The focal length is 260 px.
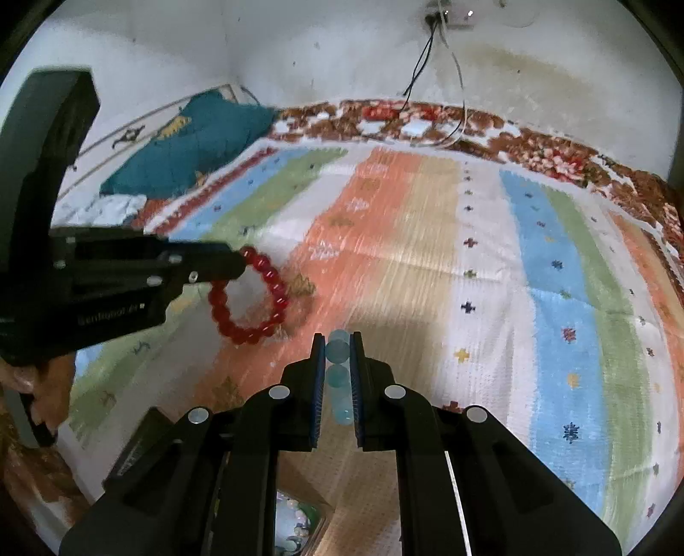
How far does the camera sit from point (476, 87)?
0.637 m

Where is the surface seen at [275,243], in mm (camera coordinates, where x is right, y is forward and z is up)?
(-94, 371, 54)

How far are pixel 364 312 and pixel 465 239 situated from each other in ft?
0.630

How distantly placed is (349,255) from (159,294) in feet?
0.878

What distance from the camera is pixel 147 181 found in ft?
1.813

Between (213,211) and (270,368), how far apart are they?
1.226 feet

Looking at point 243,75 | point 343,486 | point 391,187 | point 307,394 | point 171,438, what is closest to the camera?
point 171,438

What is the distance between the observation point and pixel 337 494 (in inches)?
5.87

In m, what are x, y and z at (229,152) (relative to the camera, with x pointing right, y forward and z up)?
(-0.333, 0.667, 0.380)

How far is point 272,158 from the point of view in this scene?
0.647 metres

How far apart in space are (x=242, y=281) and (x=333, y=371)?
23.8cm

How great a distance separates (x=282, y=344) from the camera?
0.823 feet

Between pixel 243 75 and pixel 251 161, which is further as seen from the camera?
pixel 243 75

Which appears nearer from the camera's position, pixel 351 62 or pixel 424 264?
pixel 424 264

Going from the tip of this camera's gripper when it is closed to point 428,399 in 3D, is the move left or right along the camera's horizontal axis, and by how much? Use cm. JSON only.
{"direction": "right", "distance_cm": 7.4}

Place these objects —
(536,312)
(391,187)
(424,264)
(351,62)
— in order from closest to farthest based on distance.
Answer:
(536,312)
(424,264)
(391,187)
(351,62)

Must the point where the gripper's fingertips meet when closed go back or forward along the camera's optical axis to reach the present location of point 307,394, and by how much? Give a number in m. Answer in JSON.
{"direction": "back", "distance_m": 0.049}

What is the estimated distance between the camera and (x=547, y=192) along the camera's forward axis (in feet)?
1.451

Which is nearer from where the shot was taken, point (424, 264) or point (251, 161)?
point (424, 264)

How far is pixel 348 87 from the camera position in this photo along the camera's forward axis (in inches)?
32.57

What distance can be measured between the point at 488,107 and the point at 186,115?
1.099 meters

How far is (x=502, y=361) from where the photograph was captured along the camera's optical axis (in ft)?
0.688

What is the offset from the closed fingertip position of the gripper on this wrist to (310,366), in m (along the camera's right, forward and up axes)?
(-0.013, -0.034, 0.004)

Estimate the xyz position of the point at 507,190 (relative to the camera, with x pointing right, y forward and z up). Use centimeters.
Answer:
(34.4, 44.3, 18.6)

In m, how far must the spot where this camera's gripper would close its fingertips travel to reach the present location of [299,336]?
0.136

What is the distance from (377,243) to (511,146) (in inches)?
24.53

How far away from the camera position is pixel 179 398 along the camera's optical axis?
0.206 meters
